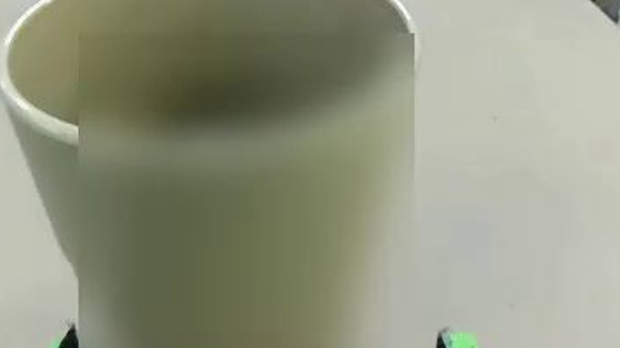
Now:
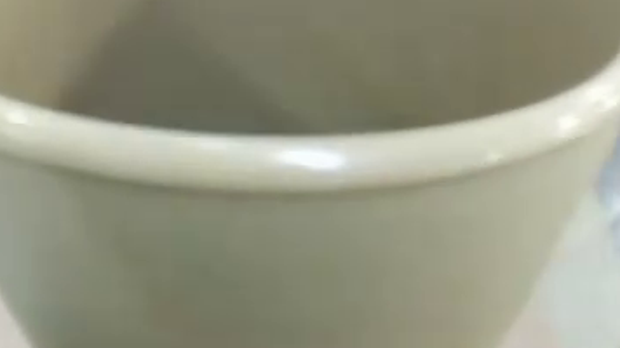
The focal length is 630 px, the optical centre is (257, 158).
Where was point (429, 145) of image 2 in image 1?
moved
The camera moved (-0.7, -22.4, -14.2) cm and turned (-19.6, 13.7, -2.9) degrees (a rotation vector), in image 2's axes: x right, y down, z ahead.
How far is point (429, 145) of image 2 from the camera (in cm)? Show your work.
In image 1: it moved, so can't triangulate
Depth by eye ~ 4.7 cm
